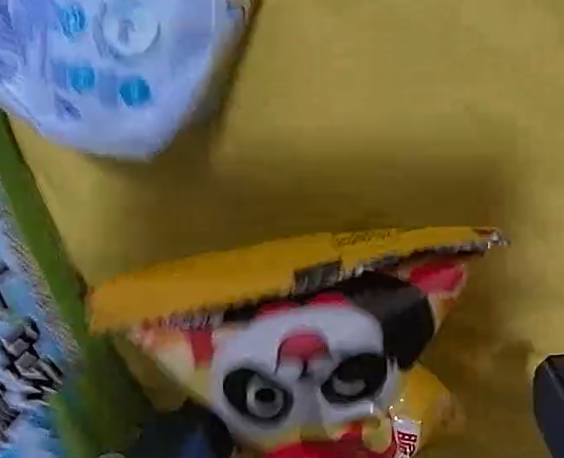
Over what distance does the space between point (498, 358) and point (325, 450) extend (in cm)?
4.3

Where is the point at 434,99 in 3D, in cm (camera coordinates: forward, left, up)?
(9.1, -2.8, 2.5)

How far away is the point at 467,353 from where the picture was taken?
4.10 inches

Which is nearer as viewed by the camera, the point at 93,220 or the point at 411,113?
the point at 411,113

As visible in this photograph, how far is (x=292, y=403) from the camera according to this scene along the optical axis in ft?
0.29

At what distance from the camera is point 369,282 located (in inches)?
3.39

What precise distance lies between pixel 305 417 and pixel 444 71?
6.9 cm

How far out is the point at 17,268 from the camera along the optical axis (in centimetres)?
12.5

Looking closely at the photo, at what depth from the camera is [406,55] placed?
90 mm

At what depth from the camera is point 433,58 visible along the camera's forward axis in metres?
0.09

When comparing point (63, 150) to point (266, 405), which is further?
point (63, 150)

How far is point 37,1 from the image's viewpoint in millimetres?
78

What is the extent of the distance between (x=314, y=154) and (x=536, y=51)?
0.05 m

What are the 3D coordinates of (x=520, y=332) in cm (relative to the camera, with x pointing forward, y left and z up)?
(9.9, -5.0, -2.2)

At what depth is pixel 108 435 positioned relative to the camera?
0.440ft

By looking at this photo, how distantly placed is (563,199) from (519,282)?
0.02 meters

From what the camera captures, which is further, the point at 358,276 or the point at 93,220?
the point at 93,220

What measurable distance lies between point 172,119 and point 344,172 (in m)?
0.04

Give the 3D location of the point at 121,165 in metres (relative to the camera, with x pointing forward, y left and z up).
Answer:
(0.116, 0.038, 0.014)

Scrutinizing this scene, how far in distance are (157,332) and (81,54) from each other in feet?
0.16

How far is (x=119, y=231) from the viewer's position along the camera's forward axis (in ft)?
0.39
